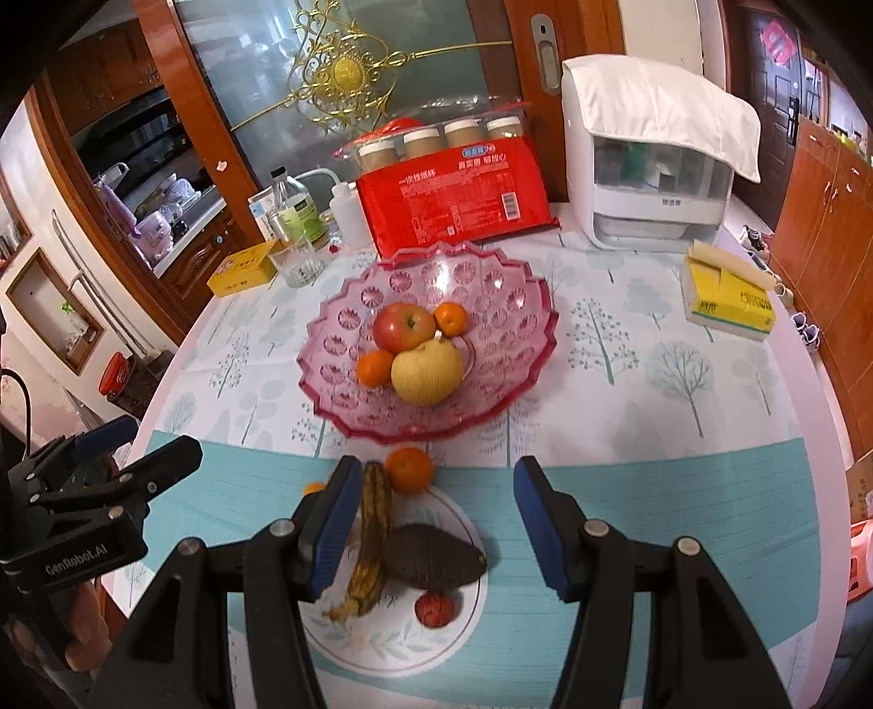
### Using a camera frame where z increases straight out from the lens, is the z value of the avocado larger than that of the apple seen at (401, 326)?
No

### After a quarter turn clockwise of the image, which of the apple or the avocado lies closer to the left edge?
The avocado

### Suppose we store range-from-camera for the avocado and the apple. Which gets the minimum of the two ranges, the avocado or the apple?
The avocado

